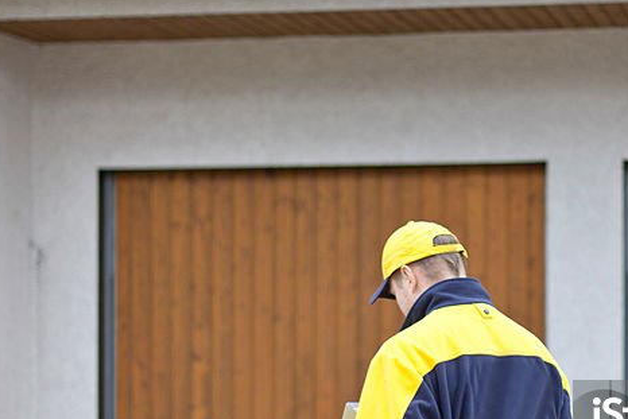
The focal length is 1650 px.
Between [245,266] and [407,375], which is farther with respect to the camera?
[245,266]

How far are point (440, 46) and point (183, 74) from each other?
4.98 ft

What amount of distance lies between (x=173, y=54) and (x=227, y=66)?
1.12 feet

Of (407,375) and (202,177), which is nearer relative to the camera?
(407,375)

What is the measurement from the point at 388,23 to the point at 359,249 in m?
1.33

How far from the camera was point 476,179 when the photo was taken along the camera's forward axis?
936 cm

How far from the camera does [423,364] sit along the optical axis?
4181 mm

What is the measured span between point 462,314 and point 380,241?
520 centimetres

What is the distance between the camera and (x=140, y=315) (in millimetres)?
9852

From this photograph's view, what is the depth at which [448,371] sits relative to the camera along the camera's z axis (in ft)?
13.8

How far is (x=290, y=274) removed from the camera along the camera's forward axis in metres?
9.65

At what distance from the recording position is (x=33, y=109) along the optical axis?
9.99 m

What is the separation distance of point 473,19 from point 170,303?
248 centimetres

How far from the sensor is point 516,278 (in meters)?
9.31

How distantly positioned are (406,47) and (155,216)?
1.80 meters

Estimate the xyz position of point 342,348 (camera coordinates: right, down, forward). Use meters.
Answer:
(0.17, 0.80, 9.54)

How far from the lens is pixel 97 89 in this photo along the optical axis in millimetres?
9872

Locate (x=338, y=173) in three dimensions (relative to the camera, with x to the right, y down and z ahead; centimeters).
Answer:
(14, -21, 959)

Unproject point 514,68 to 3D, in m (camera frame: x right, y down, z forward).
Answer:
(1.12, -0.79, 9.23)

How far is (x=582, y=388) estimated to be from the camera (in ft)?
29.8
